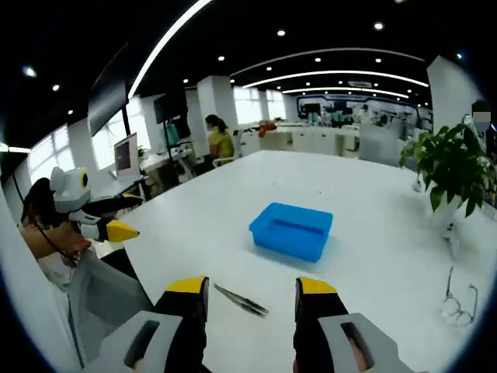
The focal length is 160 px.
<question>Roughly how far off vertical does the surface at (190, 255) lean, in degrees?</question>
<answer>90</answer>
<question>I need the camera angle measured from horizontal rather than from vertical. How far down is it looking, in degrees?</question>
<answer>23</answer>
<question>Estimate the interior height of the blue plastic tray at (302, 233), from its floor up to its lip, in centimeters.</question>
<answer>4.9</answer>
